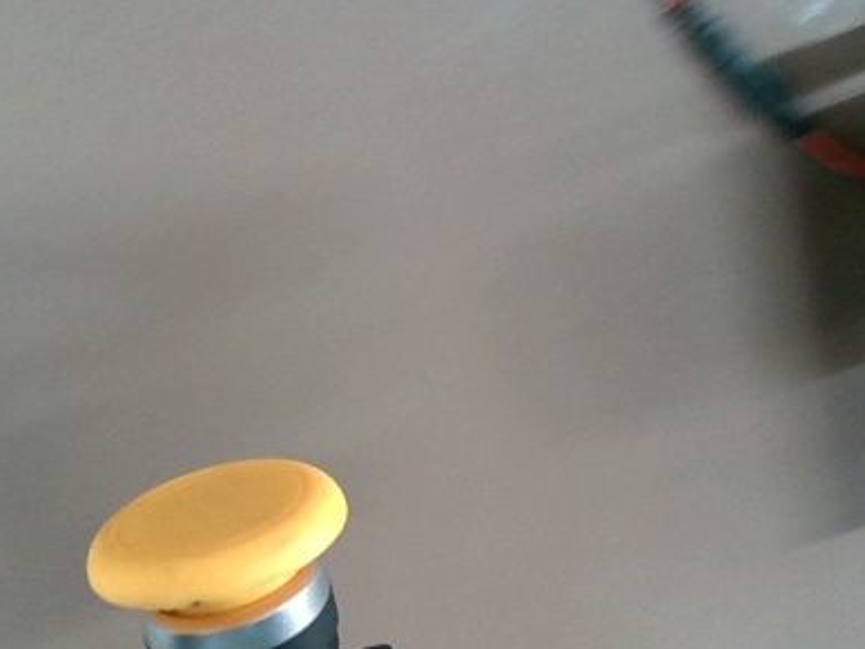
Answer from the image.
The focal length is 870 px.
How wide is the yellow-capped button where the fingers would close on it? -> 4 centimeters.
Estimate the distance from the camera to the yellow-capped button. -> 12 centimeters.
